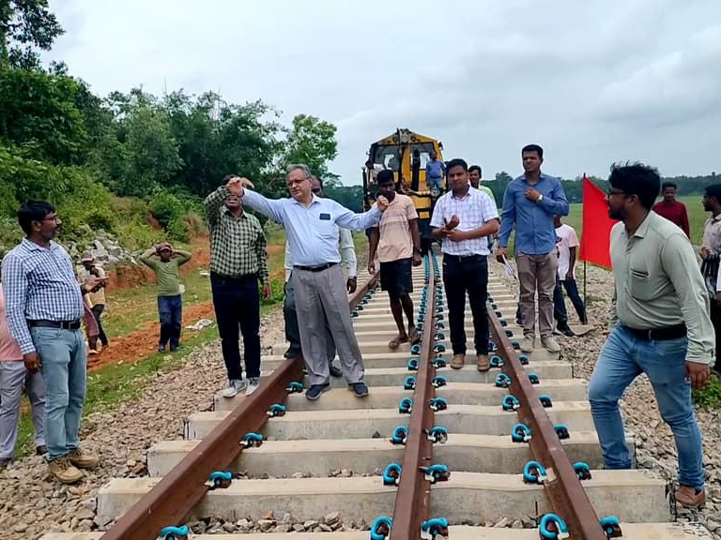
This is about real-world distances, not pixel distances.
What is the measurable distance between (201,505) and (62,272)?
207 cm

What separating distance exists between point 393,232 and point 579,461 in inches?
120

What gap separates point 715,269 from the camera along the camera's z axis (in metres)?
5.83

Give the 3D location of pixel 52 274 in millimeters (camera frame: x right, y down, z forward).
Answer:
(-2079, 28, 4312)

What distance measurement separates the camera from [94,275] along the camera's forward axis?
1055 cm

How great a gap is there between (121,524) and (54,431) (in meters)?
1.70

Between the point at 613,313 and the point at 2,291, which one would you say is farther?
the point at 613,313

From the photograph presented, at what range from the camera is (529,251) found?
5797 millimetres

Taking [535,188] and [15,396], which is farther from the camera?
[535,188]

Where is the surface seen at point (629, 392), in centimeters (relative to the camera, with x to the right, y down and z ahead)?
(232, 106, 522)

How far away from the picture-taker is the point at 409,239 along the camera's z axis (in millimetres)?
6060

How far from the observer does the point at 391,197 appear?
5875 mm

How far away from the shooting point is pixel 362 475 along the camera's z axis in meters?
3.56

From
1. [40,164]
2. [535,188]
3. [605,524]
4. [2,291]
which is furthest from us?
[40,164]

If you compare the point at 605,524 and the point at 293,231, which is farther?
the point at 293,231

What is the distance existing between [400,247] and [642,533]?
3755mm

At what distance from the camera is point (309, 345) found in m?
4.71

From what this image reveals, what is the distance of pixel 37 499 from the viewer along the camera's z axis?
12.9ft

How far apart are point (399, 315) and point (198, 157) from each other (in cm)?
2828

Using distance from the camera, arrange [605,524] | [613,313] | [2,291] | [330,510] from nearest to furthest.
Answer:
[605,524], [330,510], [2,291], [613,313]

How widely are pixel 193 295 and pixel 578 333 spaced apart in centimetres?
925

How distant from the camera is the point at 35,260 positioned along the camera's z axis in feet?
13.9

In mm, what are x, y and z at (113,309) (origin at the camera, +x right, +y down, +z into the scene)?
(-4961, 802, 12763)
